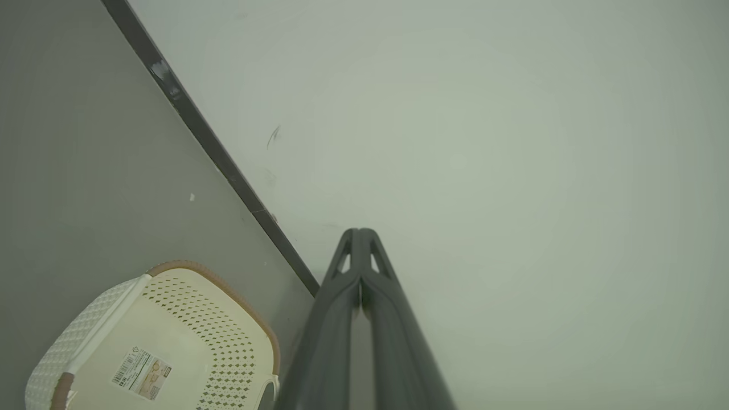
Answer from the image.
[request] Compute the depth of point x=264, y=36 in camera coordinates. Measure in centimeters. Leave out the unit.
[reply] 46.8
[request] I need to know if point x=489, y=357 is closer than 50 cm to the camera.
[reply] No
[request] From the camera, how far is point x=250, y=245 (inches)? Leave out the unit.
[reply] 26.5
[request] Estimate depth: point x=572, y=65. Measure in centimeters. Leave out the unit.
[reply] 41.9
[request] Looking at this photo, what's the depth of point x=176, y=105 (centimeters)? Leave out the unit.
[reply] 55.8
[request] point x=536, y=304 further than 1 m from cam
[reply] No
